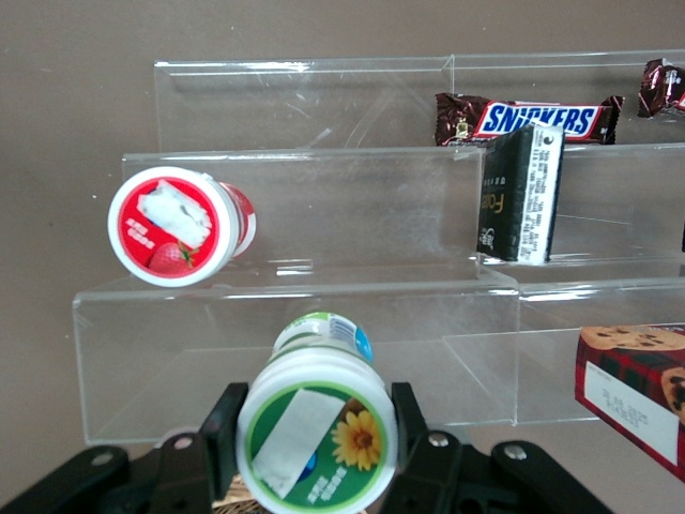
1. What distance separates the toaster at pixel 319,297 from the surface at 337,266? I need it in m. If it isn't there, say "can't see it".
can't see it
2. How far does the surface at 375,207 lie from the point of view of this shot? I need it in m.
0.280 m
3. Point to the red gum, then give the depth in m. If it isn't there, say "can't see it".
179,225, 0.182 m
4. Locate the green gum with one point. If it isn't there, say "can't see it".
318,432
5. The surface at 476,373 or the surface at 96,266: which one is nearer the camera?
the surface at 476,373
